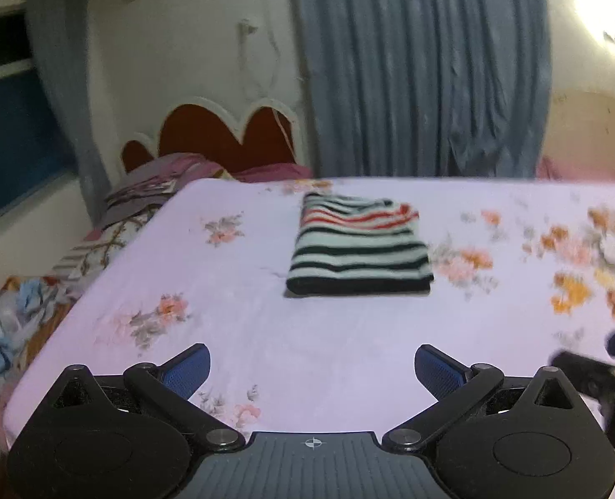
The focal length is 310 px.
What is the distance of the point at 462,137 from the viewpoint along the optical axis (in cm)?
157.3

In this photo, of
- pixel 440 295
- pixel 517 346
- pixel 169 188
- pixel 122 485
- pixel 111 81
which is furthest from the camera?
pixel 111 81

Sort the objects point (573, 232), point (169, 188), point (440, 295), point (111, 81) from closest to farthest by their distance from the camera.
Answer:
point (440, 295) < point (573, 232) < point (169, 188) < point (111, 81)

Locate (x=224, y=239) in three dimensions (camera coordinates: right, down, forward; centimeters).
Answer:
(-17.9, -2.3, 65.8)

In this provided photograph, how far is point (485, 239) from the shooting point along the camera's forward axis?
55.4 centimetres

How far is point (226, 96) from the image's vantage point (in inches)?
69.57

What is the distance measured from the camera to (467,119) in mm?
1522

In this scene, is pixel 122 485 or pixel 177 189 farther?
pixel 177 189

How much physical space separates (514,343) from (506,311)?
2.49 inches

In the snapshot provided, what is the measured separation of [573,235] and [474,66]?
1329mm

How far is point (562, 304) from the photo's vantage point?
15.04 inches

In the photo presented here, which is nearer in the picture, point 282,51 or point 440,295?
point 440,295

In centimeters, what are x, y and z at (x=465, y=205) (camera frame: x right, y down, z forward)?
(37.5, -11.1, 67.4)

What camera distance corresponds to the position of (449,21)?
48.64 inches

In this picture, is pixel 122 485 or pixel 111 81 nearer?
pixel 122 485

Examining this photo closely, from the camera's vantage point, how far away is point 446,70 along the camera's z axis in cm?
139.2

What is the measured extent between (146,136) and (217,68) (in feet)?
2.35

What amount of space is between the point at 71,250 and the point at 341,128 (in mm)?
1789

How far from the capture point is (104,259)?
1.24 meters

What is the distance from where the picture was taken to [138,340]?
440 millimetres

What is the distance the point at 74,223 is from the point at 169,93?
106.9 cm

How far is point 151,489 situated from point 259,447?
0.03m

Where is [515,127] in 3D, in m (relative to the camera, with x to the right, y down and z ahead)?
(1.179, -0.727, 1.403)
